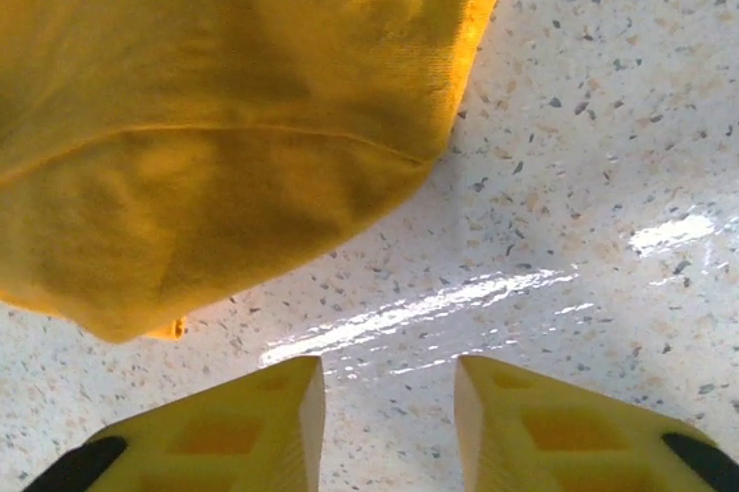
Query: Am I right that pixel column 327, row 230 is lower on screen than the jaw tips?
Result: no
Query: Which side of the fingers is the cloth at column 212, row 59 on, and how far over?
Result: left by 4.0 centimeters
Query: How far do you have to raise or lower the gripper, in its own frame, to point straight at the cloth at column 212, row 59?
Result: up by 4.7 centimeters
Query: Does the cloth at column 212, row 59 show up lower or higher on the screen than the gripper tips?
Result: higher
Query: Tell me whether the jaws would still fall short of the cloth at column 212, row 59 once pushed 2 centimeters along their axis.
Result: yes
